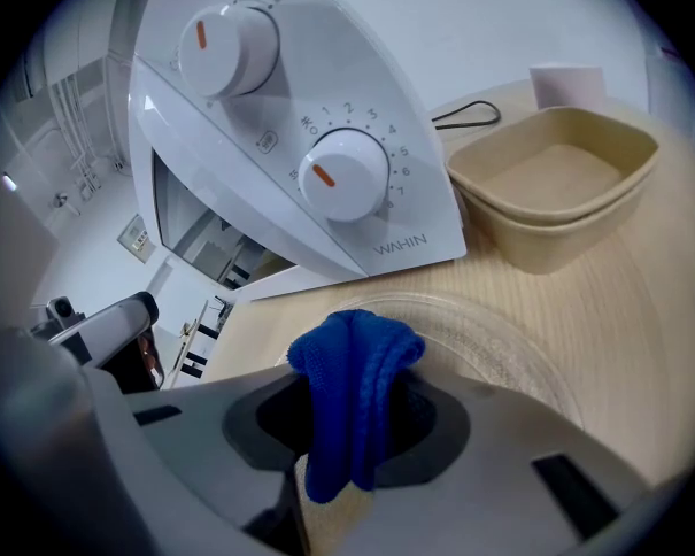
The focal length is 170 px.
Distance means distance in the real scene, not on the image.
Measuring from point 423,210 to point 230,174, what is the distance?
10.2 cm

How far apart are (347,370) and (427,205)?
93 millimetres

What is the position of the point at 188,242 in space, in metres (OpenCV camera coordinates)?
(-0.223, -0.049, 0.193)

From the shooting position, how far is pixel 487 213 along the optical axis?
0.078 meters

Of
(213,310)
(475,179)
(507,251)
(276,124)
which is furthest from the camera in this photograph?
(213,310)

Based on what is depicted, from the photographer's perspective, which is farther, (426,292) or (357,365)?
(426,292)

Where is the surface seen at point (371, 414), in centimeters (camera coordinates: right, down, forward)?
(1.2, 6.6, 7.2)

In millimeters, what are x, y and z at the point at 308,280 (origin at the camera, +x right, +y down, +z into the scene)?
(-43, 3, 187)

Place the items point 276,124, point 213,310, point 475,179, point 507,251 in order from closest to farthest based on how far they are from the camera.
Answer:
1. point 276,124
2. point 507,251
3. point 475,179
4. point 213,310

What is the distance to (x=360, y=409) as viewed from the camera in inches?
2.86

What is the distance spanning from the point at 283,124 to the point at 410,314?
0.137m

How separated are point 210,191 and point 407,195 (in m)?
0.106

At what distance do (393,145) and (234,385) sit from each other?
12.4 centimetres

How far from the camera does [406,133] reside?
5.5 centimetres

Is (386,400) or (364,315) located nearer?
(386,400)

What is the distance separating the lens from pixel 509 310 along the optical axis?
81mm

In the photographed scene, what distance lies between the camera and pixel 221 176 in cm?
6.8

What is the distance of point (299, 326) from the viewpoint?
7.97 inches

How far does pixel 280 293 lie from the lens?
24.7 cm

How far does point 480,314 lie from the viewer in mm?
91

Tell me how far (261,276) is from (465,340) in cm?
22.7

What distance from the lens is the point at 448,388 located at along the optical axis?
63 millimetres

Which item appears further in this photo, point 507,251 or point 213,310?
point 213,310
